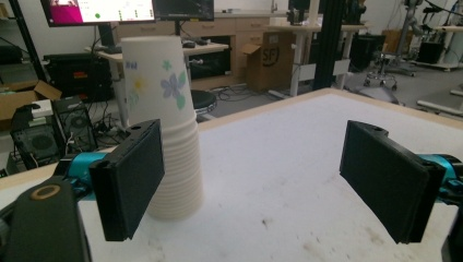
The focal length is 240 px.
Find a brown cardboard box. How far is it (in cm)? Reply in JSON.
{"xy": [271, 56], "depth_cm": 263.5}
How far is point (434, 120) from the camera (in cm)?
55.6
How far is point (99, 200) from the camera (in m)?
0.07
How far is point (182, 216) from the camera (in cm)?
27.4
